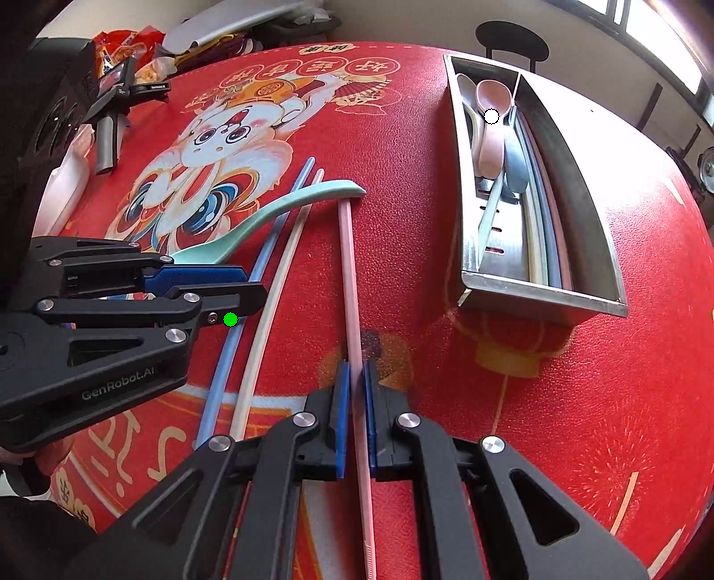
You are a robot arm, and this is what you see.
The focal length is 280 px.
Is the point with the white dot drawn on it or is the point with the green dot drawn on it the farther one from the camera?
point with the white dot drawn on it

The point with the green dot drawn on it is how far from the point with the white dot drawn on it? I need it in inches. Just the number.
9.2

